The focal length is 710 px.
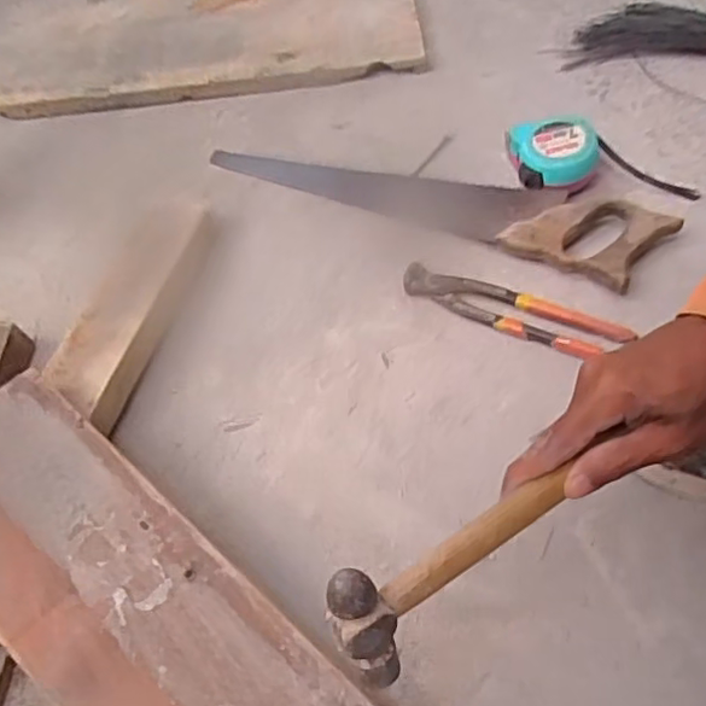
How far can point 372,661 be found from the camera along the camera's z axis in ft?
1.137

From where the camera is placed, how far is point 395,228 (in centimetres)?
73.4

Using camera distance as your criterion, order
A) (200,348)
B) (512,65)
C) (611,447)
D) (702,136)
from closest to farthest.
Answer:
(611,447) → (200,348) → (702,136) → (512,65)

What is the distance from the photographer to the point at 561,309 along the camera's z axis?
2.085ft

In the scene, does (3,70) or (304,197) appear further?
(3,70)

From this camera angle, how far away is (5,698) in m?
0.534

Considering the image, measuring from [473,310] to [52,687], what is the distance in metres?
0.457

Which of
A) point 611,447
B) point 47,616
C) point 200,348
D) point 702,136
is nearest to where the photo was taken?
point 611,447

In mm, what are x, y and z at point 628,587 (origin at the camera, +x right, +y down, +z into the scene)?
(221, 187, 520)

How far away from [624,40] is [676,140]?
141 millimetres

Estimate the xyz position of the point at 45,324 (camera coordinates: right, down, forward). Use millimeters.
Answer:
(-283, -16, 722)

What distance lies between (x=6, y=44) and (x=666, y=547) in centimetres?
86.5

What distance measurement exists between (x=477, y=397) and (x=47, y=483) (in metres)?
0.353

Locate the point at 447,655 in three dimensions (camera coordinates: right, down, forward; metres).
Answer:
(0.072, 0.232, 0.502)

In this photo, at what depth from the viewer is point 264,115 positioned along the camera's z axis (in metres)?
0.847

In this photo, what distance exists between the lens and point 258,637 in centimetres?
46.7

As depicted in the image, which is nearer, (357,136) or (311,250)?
(311,250)

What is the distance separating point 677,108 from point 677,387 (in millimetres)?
526

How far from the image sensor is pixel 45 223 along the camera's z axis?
2.573 feet

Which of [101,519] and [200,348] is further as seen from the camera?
[200,348]

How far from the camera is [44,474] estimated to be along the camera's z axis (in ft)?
1.805

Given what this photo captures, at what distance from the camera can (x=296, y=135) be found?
2.680 ft

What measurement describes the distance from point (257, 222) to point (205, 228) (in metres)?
0.049
